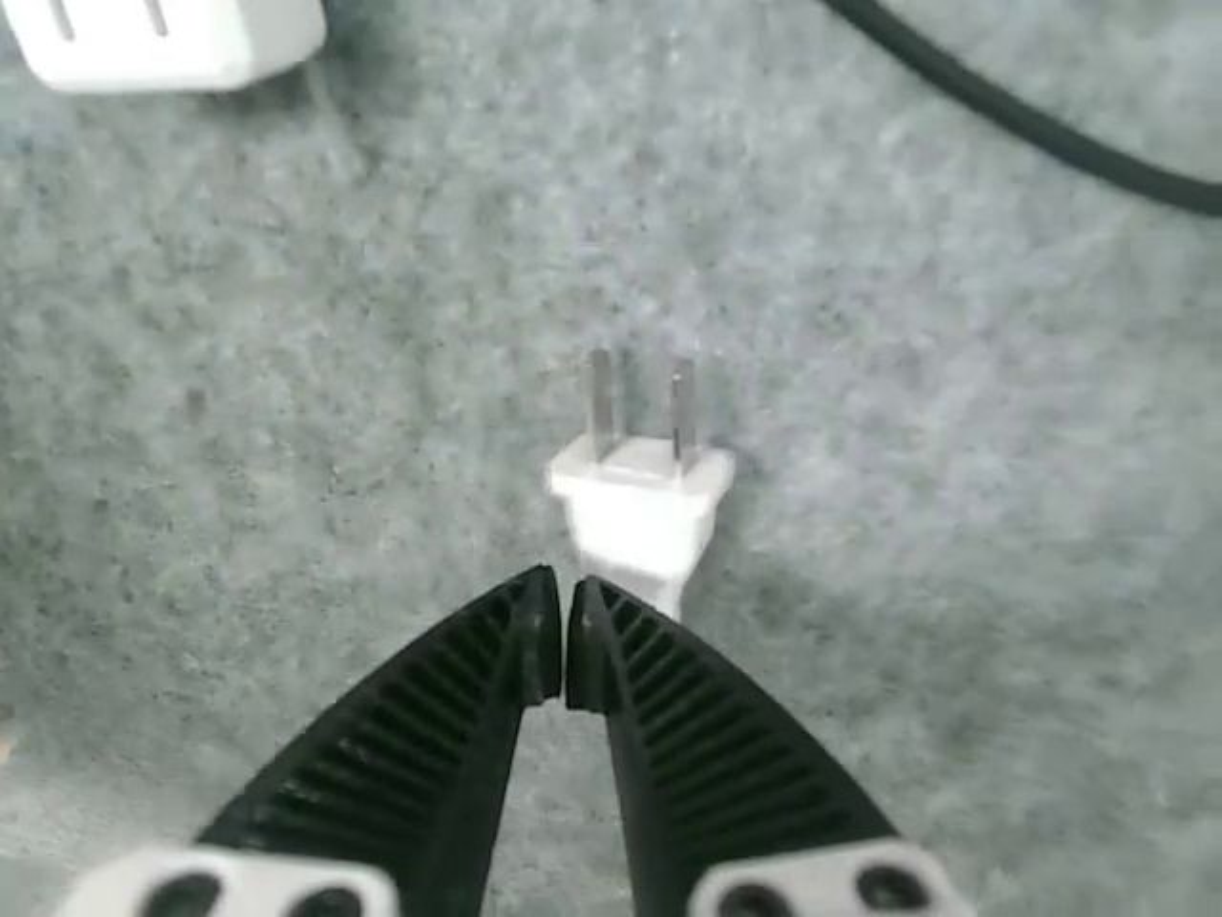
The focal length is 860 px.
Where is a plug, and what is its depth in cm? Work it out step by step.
Position in the image: (644, 505)
Edges: (563, 448), (718, 502)
Span in pixels = √((718 - 563)² + (502 - 448)²) = 164 px
Actual span ≈ 2.5 cm
Depth = focal length · actual span / span in pixels = 860 · 2.5 / 164 = 13.1 cm
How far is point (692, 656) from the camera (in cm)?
10.8
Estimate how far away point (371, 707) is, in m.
0.096
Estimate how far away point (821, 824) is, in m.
0.083
